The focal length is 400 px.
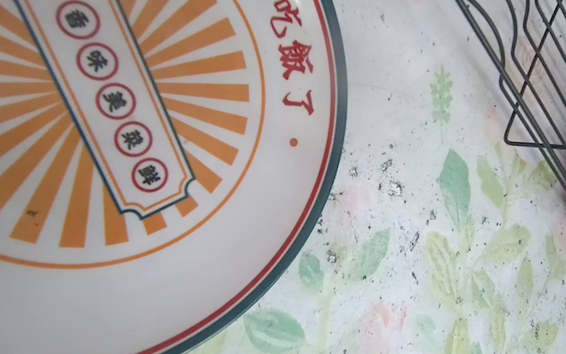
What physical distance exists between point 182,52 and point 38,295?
8.6 centimetres

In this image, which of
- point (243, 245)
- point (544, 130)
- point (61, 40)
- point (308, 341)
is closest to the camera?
point (61, 40)

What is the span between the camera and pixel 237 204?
0.167 m

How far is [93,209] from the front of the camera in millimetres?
150

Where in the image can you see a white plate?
[62,96]

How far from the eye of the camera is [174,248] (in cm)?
16.0

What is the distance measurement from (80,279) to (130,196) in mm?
28

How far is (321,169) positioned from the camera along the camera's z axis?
0.170m

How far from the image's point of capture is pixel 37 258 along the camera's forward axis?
145 mm

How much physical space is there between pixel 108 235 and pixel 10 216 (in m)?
0.026

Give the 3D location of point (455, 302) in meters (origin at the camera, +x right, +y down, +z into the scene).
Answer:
(0.122, 0.083, 0.268)

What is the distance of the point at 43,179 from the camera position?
14.4 cm

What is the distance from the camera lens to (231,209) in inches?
6.56

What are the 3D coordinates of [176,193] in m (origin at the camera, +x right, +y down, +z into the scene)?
(-0.037, 0.005, 0.160)

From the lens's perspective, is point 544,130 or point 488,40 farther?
point 544,130

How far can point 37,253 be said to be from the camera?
0.145m

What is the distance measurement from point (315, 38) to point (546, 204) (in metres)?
0.270

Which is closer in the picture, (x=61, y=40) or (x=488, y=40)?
(x=61, y=40)
